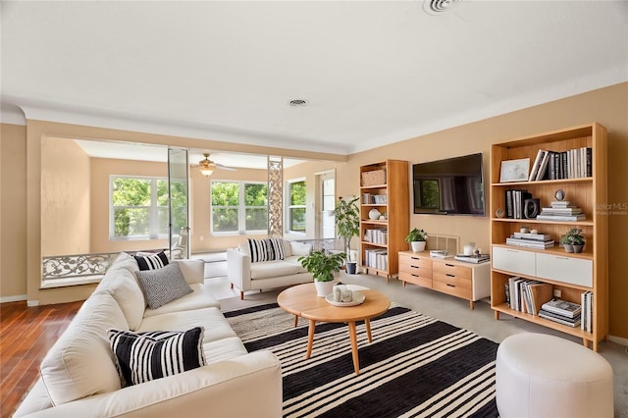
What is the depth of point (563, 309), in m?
2.657
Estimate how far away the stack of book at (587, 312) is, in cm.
245.5
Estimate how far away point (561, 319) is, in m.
2.617
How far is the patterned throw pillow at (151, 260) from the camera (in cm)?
293.4
